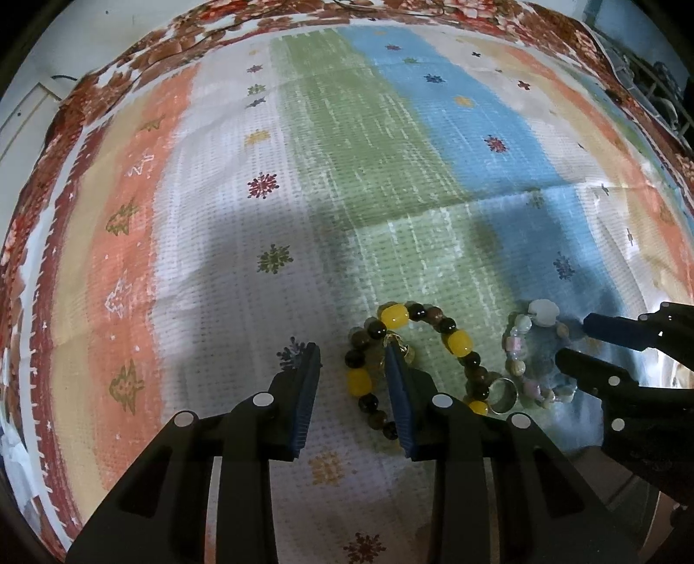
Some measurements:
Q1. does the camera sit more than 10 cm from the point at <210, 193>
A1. Yes.

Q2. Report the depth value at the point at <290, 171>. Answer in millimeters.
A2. It's about 171 mm away.

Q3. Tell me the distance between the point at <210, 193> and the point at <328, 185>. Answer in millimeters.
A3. Straight line: 87 mm.

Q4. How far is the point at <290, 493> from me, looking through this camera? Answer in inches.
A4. 4.1 in or so.

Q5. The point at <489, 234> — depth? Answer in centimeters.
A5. Estimated at 15.4 cm.

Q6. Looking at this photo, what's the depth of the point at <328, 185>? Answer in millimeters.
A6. 166 mm, roughly.

